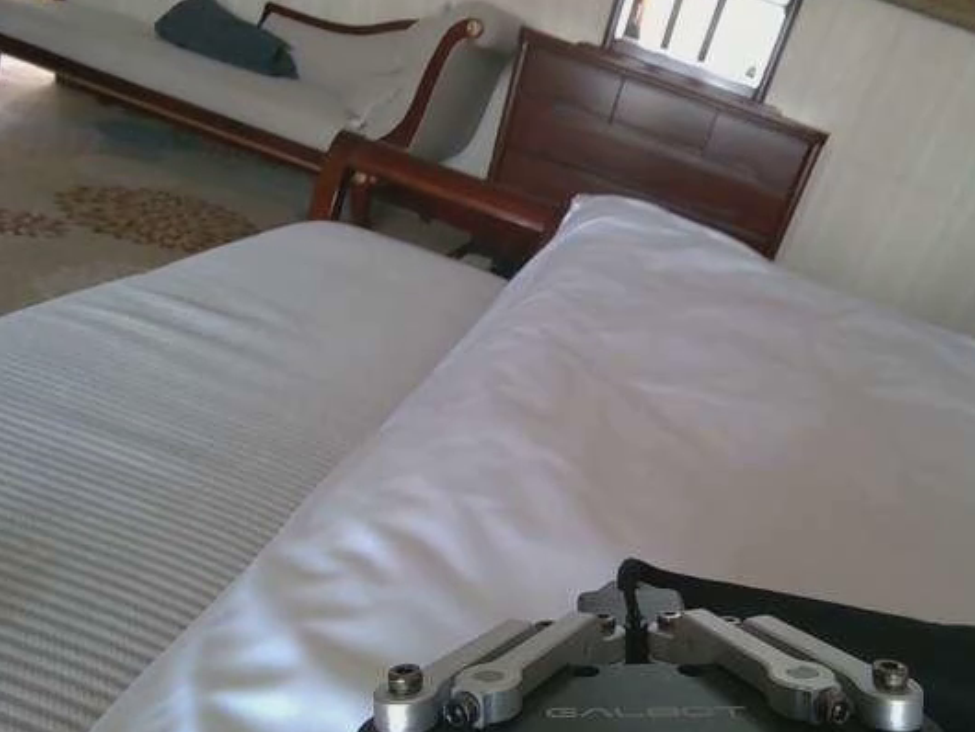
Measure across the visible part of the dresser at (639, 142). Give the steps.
Actual span: about 109.6 cm
Edge pixels: (506, 107), (804, 187)
Apparent span = sqrt((804 - 506)^2 + (187 - 107)^2) = 309 px
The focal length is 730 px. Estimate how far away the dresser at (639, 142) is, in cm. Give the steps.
Distance from the camera = focal length * actual span / apparent span = 730 * 109.6 / 309 = 258.9 cm
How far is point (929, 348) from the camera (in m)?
1.034
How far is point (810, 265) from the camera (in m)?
3.074
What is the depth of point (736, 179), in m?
2.566
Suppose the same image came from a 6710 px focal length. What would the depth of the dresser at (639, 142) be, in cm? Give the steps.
Distance from the camera = focal length * actual span / apparent span = 6710 * 109.6 / 309 = 2380.0 cm
